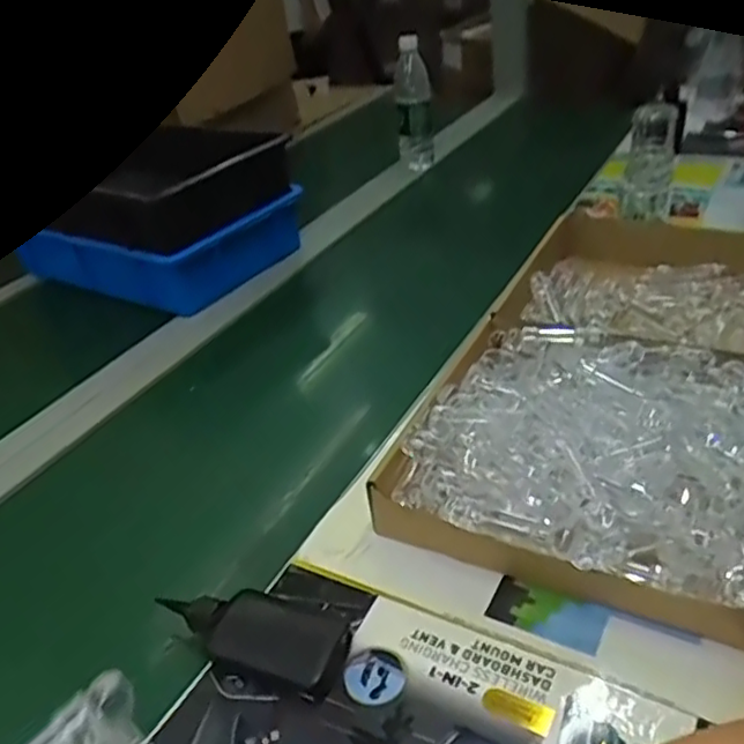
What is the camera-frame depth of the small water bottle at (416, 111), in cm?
134.6
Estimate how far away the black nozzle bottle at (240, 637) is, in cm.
49.7
